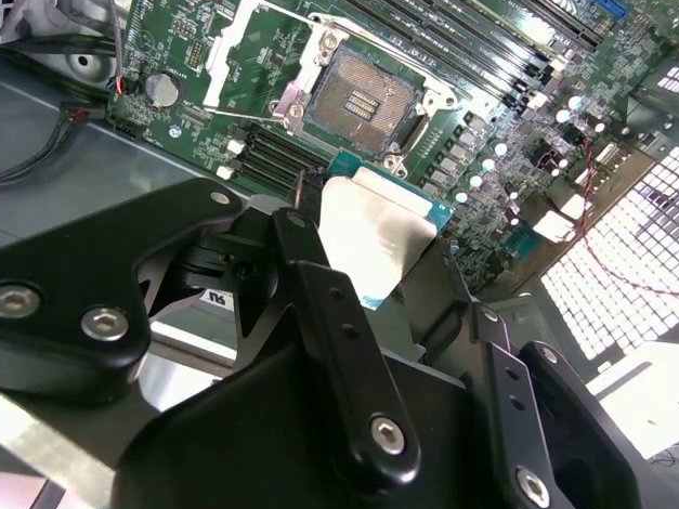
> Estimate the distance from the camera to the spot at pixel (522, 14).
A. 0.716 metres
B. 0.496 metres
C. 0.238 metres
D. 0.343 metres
C. 0.238 metres
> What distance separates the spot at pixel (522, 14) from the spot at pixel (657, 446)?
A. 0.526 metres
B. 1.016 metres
A. 0.526 metres
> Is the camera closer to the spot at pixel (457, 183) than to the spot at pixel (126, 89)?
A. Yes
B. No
B. No
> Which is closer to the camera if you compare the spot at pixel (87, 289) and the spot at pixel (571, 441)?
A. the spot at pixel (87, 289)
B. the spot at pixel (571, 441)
A. the spot at pixel (87, 289)
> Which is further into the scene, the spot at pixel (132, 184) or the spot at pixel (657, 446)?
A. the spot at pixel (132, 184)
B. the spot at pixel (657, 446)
B. the spot at pixel (657, 446)
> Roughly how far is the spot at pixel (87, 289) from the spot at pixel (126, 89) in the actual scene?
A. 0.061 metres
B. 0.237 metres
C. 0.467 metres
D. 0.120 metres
B. 0.237 metres
